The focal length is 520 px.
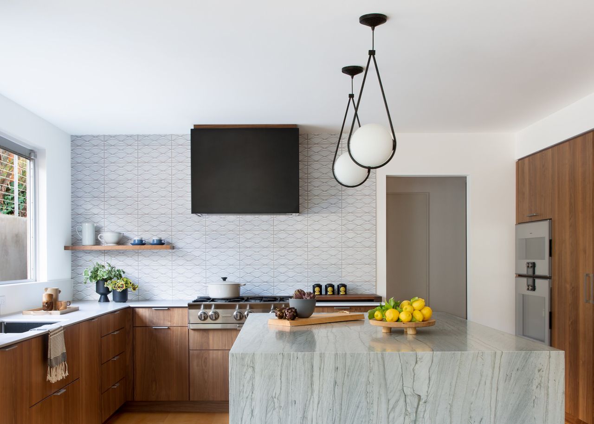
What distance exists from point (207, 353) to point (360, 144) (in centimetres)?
288

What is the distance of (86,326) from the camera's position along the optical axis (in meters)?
3.71

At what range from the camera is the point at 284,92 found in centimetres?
384

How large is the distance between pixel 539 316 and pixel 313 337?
2.89m

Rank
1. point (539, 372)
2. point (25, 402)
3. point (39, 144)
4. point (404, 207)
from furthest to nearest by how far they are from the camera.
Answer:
point (404, 207) → point (39, 144) → point (25, 402) → point (539, 372)

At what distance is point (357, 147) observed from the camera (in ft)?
7.99

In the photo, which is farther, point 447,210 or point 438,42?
point 447,210

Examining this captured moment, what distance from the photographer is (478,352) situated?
2.23m

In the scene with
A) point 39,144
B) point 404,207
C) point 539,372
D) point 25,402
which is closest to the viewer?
point 539,372

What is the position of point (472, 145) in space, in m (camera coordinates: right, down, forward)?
(1.76, -0.67, 5.20)

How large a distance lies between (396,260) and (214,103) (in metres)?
3.46

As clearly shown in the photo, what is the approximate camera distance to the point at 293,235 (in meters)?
5.17

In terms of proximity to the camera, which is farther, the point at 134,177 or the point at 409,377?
the point at 134,177

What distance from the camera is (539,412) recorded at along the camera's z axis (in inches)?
87.7

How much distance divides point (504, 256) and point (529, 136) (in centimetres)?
119

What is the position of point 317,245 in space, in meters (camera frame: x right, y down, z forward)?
(0.20, 0.33, 5.17)

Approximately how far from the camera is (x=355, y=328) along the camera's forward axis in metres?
2.86

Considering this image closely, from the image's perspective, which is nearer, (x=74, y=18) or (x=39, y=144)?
(x=74, y=18)

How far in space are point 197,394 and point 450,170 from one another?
10.5 feet

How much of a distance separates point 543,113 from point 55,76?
3.84 metres

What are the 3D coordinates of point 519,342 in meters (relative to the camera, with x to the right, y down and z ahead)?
(1.05, 0.62, 2.45)

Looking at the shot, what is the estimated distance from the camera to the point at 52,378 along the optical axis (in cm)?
312

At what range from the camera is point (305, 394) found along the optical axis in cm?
225
